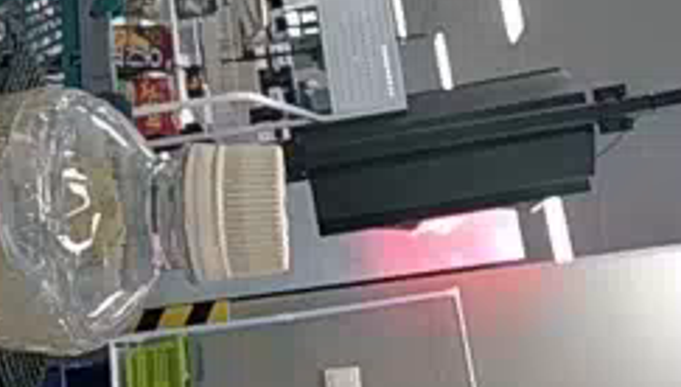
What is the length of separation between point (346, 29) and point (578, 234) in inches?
102.44

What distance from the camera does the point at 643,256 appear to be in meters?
2.210

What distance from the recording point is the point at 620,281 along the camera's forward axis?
2.190 meters

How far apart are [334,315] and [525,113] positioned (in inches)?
39.86

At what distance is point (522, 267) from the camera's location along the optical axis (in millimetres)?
2209

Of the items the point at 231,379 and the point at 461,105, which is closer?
the point at 461,105

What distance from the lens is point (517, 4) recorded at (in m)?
4.540

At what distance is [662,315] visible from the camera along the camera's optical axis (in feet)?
7.080

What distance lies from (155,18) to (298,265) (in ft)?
3.349

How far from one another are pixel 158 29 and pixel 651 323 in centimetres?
185.0

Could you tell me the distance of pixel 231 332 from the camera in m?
2.185

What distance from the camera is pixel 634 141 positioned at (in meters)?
3.139

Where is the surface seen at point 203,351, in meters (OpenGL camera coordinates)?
(-0.508, -0.583, -2.173)

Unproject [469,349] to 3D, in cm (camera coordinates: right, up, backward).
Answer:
(42.0, -51.9, -205.8)

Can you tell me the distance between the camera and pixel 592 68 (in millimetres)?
3490

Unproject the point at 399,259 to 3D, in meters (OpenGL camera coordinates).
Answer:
(0.208, -0.245, -2.271)

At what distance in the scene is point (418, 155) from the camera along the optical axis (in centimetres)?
155.9

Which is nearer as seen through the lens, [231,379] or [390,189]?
[390,189]

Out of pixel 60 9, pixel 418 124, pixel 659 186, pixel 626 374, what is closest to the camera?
pixel 60 9

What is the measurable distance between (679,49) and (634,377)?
1.421 m

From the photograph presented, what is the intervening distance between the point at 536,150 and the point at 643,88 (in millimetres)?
1756

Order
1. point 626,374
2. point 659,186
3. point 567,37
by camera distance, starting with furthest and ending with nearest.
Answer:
point 567,37
point 659,186
point 626,374
